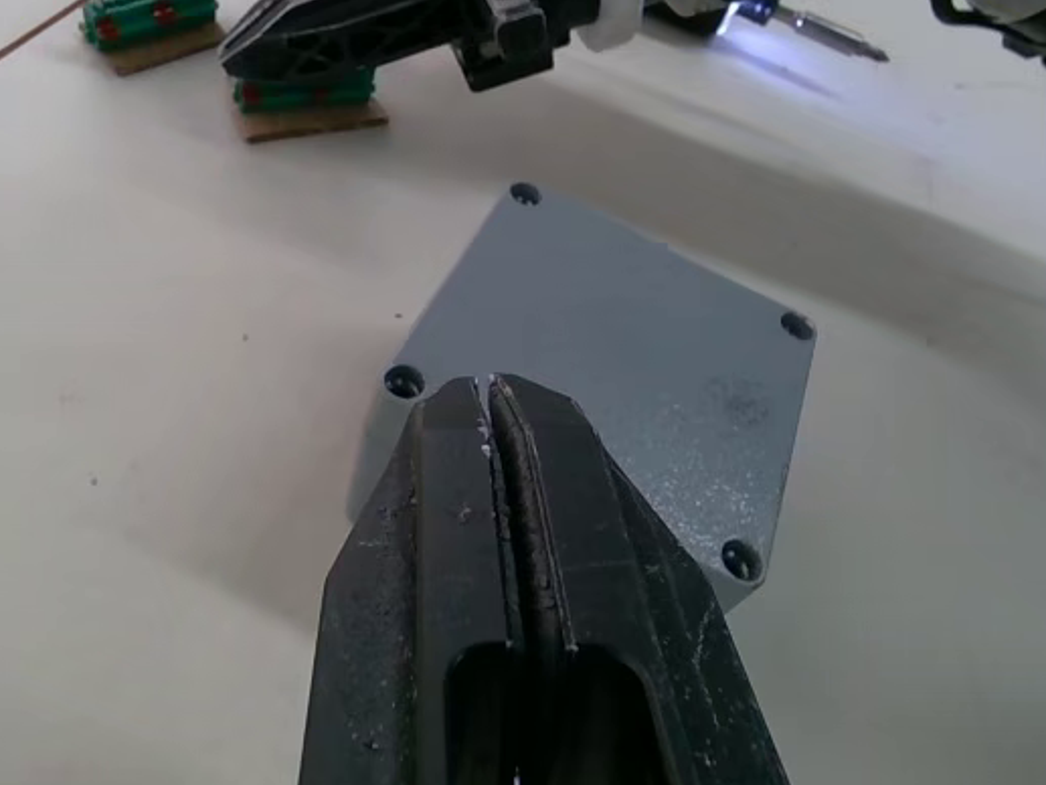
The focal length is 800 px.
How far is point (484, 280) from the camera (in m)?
0.162
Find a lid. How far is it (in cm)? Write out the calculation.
Position in the image: (609, 342)
Edge pixels: (404, 343), (794, 437)
Size in the image = sqrt((794 - 404)^2 + (437 - 343)^2) = 401 px
Actual size: about 7.7 cm
Distance from the camera = focal length * actual size / size in the image = 800 * 7.7 / 401 = 15.4 cm
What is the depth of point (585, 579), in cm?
6.1
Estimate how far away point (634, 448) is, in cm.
14.4
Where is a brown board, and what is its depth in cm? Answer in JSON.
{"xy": [312, 124], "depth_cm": 26.4}
